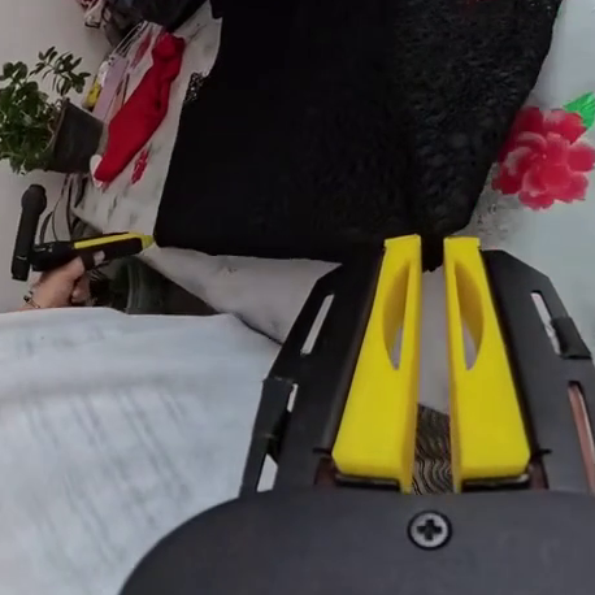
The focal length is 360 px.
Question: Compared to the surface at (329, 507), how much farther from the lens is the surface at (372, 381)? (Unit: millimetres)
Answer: 23 mm

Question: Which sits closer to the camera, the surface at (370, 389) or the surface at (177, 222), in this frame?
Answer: the surface at (370, 389)

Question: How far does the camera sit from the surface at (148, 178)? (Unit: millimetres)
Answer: 659 mm

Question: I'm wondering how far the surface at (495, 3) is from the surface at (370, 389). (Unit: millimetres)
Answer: 299 mm

